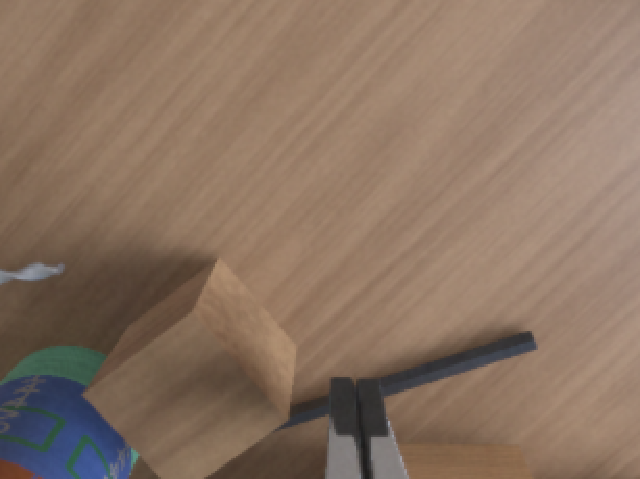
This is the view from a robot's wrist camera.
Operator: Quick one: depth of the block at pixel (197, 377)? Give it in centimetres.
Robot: 14.4
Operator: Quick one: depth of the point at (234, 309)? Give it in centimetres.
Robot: 15.8
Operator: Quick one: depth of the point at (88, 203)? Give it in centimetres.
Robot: 16.6
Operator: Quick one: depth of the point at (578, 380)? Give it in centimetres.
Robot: 17.9
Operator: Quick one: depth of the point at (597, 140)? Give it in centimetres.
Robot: 15.7
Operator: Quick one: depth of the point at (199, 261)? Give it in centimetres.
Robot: 17.0
